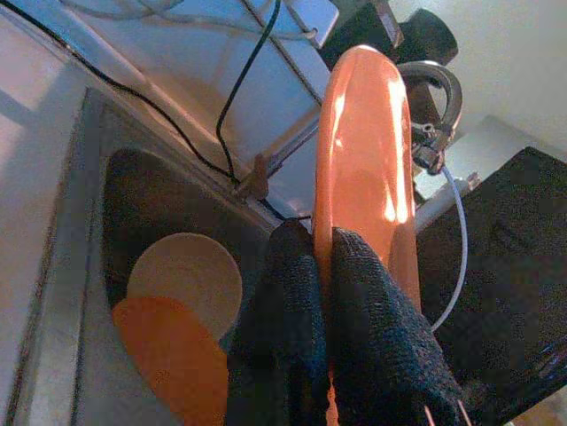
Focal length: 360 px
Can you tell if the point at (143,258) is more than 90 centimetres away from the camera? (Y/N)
N
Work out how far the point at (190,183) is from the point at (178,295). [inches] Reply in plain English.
distance from the point at (190,183) to the point at (178,295) is roughly 6.7 inches
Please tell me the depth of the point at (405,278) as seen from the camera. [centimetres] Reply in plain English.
Measured from the camera, the point at (405,278) is 19.5 centimetres away.
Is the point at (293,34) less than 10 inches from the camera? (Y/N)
N
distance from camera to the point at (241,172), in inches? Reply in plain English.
Relative to the camera, the point at (241,172) sits at a depth of 24.2 inches.
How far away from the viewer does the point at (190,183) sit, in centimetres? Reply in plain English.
The camera sees the point at (190,183) at a depth of 51.9 centimetres.
